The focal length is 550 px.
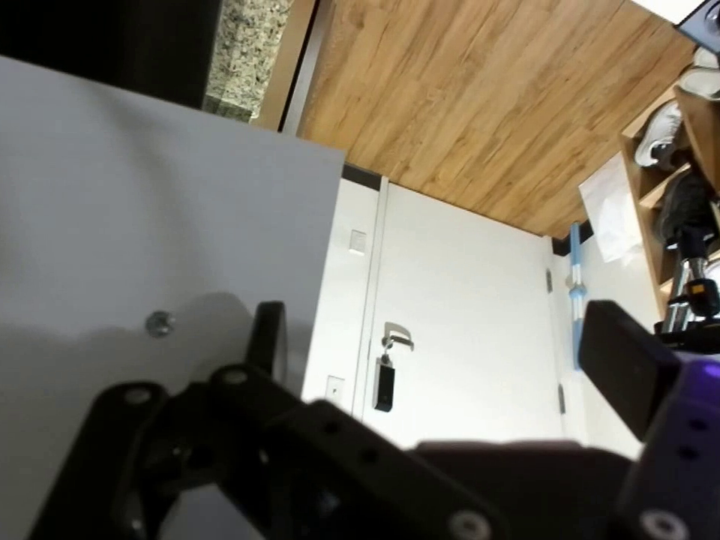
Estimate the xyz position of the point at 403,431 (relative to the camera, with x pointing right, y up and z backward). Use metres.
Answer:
(0.160, -0.596, -2.034)

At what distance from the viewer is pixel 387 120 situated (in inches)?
89.86

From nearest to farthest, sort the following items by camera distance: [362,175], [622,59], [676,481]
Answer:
[676,481] → [622,59] → [362,175]

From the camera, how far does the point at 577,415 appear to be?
2.408m

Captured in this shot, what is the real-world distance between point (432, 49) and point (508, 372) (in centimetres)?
134.0

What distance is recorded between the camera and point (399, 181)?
258.3 centimetres

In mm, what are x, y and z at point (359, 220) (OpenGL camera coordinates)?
(-4, 216, -2418)

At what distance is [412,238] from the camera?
2.490 m

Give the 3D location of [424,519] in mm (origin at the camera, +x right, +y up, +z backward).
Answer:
(8, -32, -71)

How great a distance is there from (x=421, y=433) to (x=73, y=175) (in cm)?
202.3

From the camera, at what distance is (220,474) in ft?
0.375

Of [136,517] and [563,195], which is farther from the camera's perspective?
[563,195]

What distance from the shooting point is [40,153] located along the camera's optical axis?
16.7 cm

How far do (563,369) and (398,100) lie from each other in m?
1.386

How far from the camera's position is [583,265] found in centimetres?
272.3

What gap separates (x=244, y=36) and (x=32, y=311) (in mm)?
1170

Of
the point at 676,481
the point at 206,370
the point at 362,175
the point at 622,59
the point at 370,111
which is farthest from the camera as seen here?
the point at 362,175

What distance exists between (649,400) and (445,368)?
7.086 ft

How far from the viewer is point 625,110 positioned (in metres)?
2.188

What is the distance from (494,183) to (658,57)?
2.606 ft

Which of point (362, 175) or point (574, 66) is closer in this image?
point (574, 66)

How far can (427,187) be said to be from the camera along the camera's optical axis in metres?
2.602
